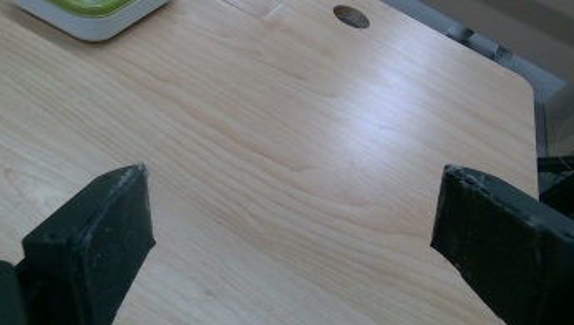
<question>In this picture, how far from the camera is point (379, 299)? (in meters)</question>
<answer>0.244 meters.</answer>
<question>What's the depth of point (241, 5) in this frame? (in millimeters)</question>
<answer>431 millimeters.</answer>
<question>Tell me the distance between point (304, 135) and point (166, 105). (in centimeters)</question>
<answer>12.1 centimeters.</answer>
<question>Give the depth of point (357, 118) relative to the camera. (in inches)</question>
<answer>14.1 inches.</answer>
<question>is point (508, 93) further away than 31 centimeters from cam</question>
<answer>Yes.</answer>
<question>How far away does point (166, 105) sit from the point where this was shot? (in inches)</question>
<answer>11.7 inches.</answer>
